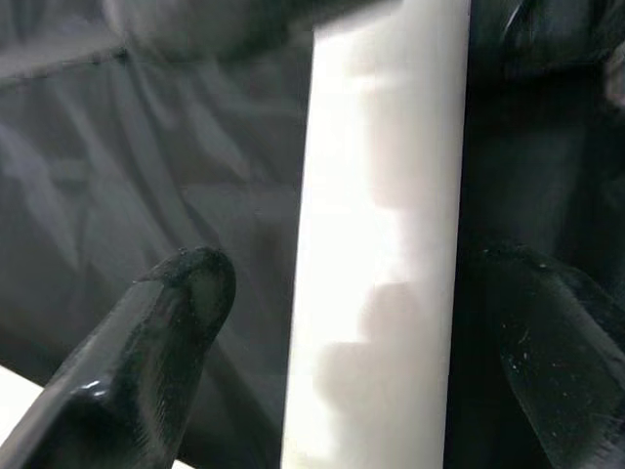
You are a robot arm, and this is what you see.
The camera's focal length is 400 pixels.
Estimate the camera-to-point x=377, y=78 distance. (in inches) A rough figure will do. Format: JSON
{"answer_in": 4}
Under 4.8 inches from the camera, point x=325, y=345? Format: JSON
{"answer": true}
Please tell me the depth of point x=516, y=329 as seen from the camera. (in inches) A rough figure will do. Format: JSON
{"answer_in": 3}
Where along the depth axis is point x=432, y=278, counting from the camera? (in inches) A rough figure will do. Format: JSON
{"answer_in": 4}
